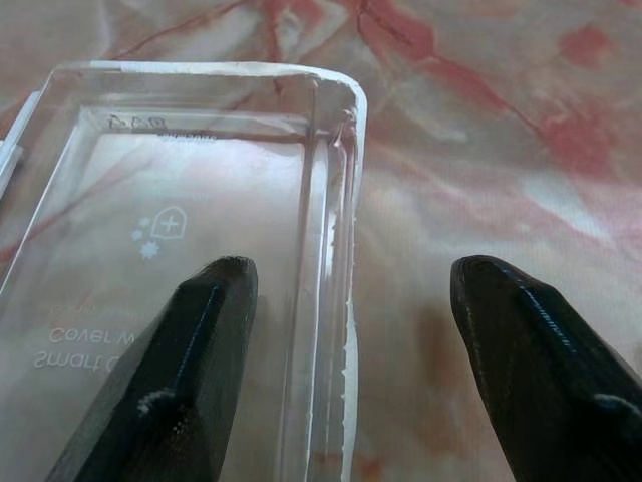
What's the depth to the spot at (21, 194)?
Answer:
It's about 13.4 centimeters away.
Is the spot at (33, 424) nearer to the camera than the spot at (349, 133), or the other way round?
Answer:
Going with the spot at (33, 424).
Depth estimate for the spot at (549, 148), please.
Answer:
About 14.4 centimeters.
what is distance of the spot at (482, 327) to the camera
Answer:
Close to 8.8 centimeters.
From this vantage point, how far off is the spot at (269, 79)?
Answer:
It's roughly 14.5 centimeters from the lens.
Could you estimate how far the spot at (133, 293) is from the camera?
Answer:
Close to 11.8 centimeters.
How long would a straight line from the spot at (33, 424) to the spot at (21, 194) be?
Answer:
Straight line: 7.4 centimeters.
